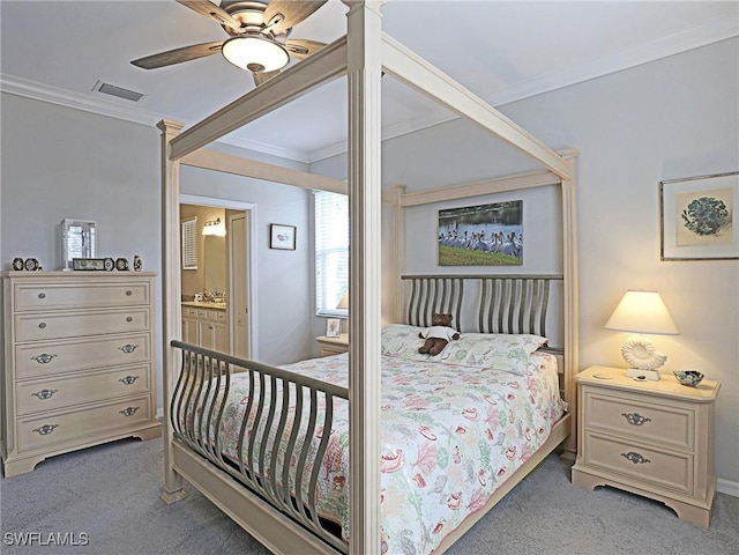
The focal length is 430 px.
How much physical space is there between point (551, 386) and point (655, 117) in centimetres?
183

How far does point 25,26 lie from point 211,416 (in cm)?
247

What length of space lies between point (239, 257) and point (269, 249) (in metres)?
0.39

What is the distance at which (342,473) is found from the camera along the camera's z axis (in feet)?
5.06

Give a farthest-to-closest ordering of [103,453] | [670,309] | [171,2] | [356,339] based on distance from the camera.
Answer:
[103,453] → [670,309] → [171,2] → [356,339]

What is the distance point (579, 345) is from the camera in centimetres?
301

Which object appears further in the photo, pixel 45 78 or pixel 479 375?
pixel 45 78

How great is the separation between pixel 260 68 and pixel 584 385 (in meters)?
2.53

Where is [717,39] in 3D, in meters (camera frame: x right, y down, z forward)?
(2.02, -1.38, 2.50)

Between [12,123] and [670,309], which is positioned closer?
[670,309]

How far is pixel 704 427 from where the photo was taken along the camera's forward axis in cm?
220

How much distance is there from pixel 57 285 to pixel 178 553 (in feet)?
6.73

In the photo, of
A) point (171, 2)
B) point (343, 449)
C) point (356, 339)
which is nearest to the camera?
point (356, 339)

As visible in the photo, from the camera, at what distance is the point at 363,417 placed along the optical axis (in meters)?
1.32

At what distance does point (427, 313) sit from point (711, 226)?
6.73ft

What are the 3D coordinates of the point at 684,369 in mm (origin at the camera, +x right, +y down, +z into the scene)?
(1919, 560, 2625)

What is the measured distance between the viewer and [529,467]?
244 centimetres

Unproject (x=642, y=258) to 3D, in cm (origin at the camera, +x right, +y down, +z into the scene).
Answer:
(175, -12, 276)

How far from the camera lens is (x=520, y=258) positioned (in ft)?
10.9

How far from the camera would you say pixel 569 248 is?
9.80 ft

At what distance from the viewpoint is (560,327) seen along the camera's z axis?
3.12 metres

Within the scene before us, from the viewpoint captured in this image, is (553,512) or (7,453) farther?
(7,453)

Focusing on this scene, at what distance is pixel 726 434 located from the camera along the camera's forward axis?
2.51 meters
